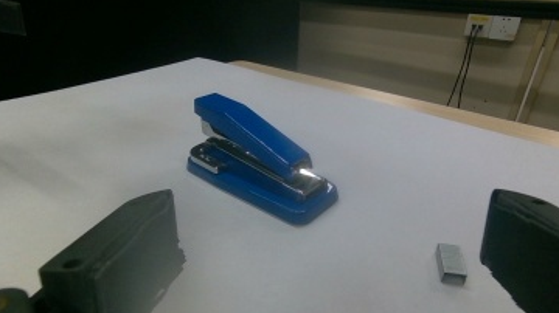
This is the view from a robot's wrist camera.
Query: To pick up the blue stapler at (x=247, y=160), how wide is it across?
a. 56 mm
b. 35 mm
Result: a.
